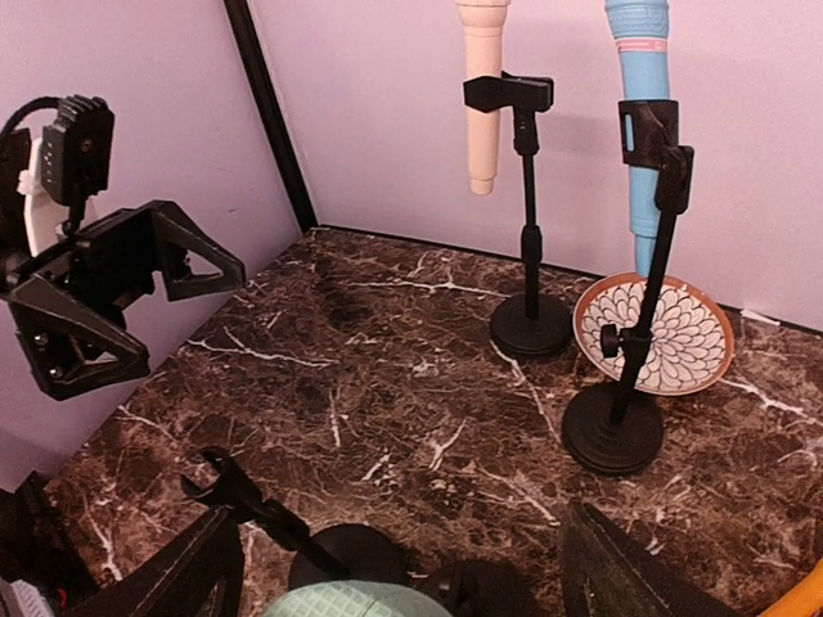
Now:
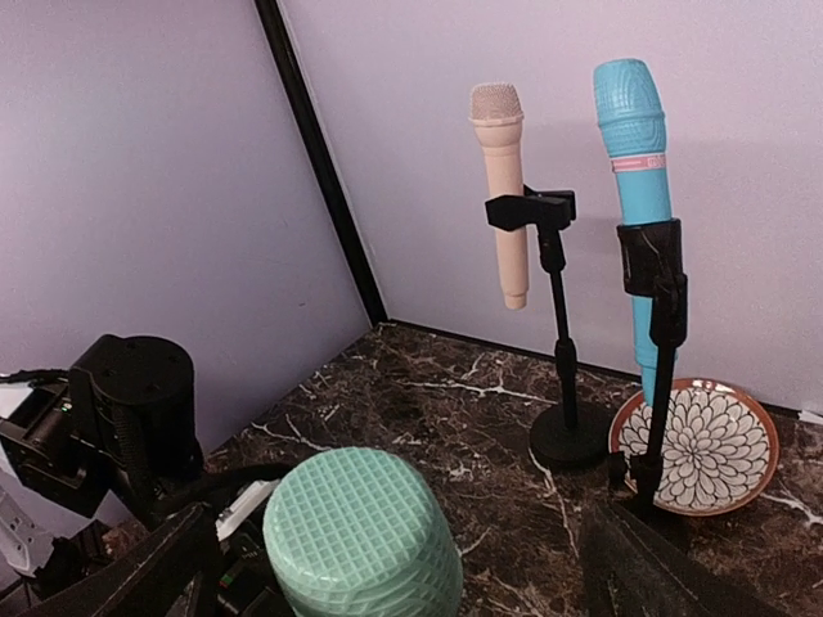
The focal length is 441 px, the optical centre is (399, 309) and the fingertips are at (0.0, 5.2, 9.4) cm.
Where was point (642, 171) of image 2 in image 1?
[648, 52]
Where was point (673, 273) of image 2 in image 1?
[677, 145]
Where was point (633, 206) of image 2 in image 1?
[637, 83]
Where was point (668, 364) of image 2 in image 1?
[667, 233]
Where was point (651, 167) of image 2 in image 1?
[657, 50]
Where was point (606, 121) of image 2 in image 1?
[614, 5]
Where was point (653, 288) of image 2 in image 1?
[662, 156]
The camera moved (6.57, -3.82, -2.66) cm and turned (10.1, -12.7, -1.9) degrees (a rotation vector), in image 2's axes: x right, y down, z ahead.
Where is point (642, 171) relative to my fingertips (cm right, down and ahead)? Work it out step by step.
In image 1: (648, 52)
Lens distortion: too large to triangulate
Estimated depth ~ 22.9 cm
Right of the camera ~ 14.6 cm
Down from the camera ~ -8.3 cm
From the fingertips = (right, down, depth) - fingertips = (14.6, -8.3, 22.9) - (0.0, 5.2, 9.4) = (14.6, -13.5, 13.5) cm
Between the fingers? no
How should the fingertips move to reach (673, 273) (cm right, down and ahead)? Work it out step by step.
In image 1: (677, 145)
Lens distortion: too large to triangulate
Estimated depth ~ 22.7 cm
Right of the camera ~ 16.3 cm
Down from the camera ~ -2.2 cm
From the fingertips = (right, down, depth) - fingertips = (16.3, -2.2, 22.7) - (0.0, 5.2, 9.4) = (16.3, -7.4, 13.3) cm
Between the fingers? no
